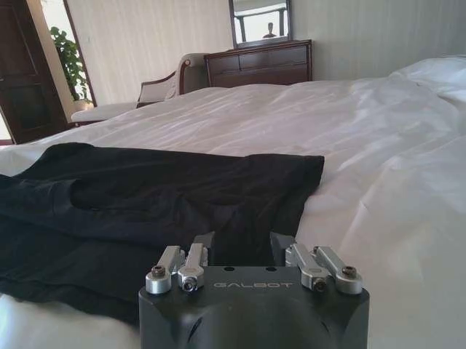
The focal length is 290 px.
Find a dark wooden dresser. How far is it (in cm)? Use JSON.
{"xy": [284, 63], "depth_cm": 295.2}
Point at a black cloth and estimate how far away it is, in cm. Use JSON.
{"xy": [91, 216], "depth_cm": 35.2}
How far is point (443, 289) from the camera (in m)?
0.216
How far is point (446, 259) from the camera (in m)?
0.240
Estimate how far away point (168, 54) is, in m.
3.799
